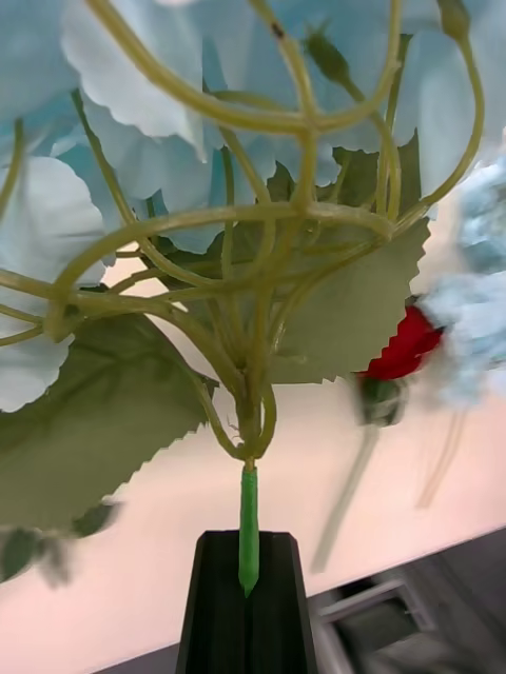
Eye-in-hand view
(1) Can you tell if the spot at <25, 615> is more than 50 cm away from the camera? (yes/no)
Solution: No
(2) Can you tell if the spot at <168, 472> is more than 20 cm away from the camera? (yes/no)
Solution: Yes
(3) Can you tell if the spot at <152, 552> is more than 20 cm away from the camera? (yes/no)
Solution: Yes
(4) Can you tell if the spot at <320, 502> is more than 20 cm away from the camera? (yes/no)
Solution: Yes
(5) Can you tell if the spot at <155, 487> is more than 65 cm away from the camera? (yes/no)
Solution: No
